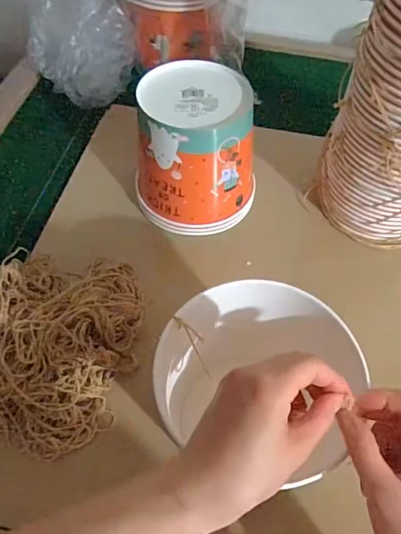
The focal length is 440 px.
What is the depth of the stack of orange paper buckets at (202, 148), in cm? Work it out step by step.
Edge pixels: (195, 60), (195, 235)
Real size ≈ 21.8 cm
Apparent size = 235 − 60 = 175 px
Distance from the camera = focal length × real size ÷ apparent size = 440 × 21.8 ÷ 175 = 54.8 cm
